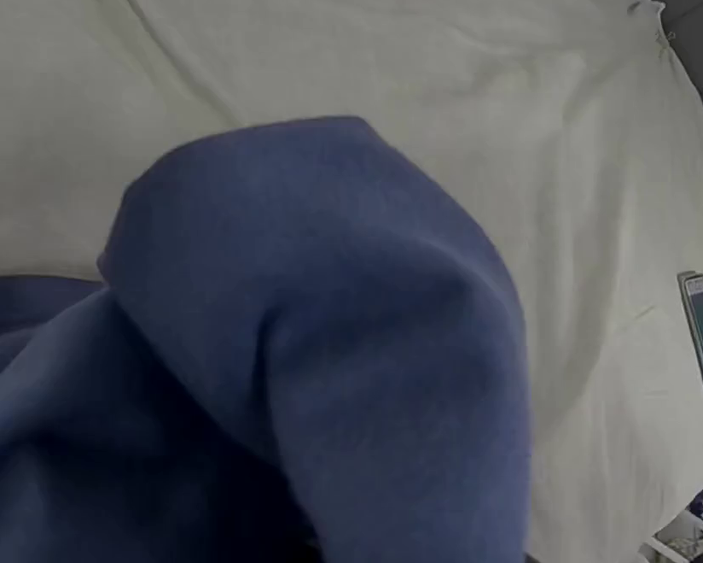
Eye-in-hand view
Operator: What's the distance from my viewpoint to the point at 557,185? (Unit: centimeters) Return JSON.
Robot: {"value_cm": 30.8}
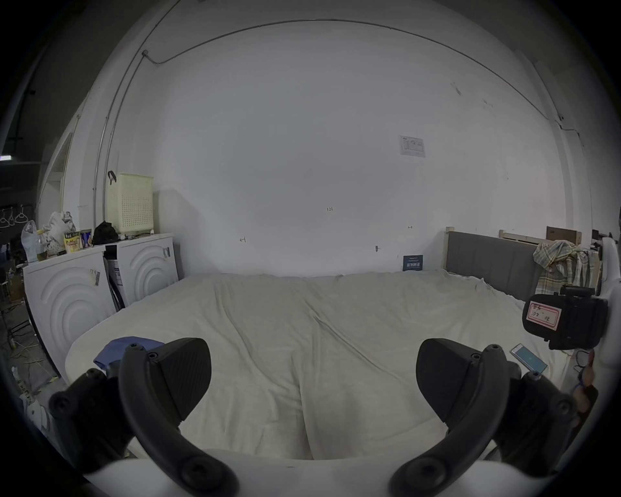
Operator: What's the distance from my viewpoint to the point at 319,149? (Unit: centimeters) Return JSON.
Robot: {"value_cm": 118.4}
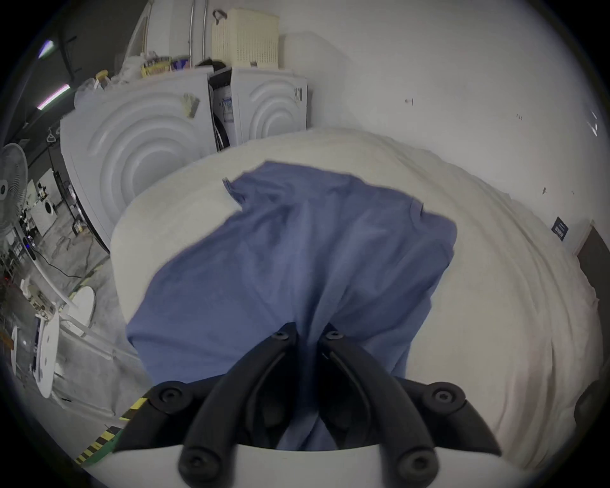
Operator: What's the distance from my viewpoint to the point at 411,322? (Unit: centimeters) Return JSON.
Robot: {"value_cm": 13.8}
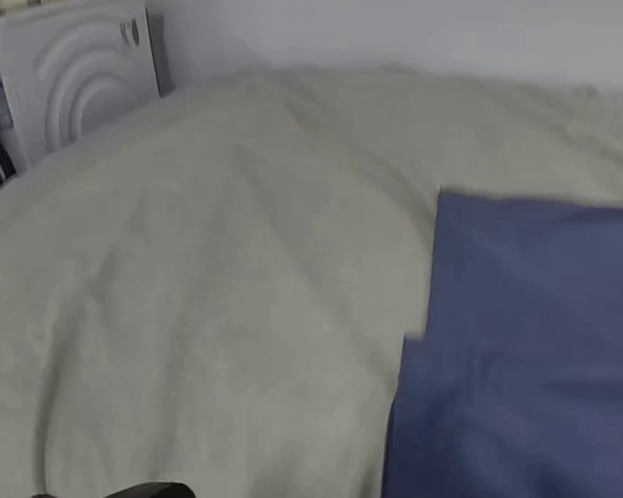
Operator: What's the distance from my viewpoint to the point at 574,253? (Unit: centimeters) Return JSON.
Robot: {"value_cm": 26.9}
